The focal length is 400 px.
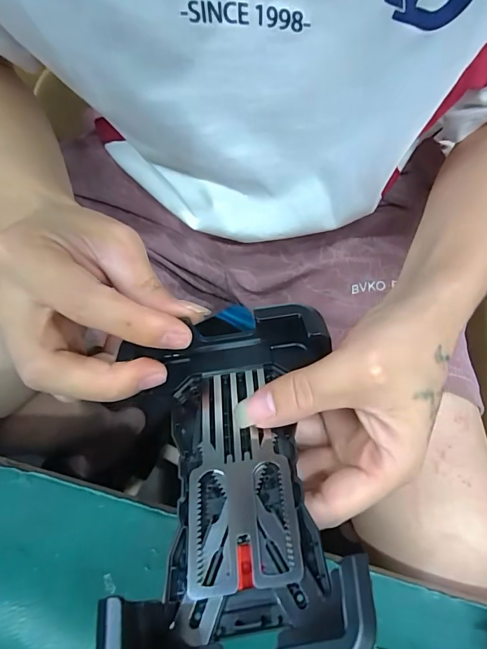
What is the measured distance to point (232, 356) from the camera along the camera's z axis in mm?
208

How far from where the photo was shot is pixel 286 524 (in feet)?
0.494

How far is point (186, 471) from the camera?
17.4 cm

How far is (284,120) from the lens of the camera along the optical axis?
0.282 metres

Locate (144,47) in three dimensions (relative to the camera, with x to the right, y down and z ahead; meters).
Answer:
(-0.054, -0.159, 0.252)

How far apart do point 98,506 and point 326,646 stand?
169mm

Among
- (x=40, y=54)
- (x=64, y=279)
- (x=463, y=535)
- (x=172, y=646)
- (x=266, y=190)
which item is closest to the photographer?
(x=172, y=646)

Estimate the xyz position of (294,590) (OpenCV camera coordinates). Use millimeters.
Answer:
(20, 99, 139)

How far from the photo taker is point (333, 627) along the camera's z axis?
0.415 ft

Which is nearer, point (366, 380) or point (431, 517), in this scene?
point (366, 380)

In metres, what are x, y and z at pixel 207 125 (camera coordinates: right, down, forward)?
(-0.022, -0.138, 0.296)

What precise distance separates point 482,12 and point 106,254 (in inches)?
8.14

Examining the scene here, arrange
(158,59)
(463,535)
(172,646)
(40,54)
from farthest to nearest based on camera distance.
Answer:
(40,54)
(158,59)
(463,535)
(172,646)

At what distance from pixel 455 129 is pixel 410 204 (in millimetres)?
88

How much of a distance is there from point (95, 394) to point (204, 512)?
0.213 feet

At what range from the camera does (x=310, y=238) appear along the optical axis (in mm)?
402

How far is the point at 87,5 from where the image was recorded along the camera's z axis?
9.16 inches

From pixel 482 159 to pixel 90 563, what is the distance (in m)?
0.346

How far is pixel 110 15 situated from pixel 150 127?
71 millimetres

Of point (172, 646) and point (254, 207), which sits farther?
point (254, 207)

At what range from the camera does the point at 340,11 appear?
0.718 feet

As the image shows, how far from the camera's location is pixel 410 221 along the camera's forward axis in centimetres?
36.3

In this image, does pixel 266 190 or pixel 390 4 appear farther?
pixel 266 190
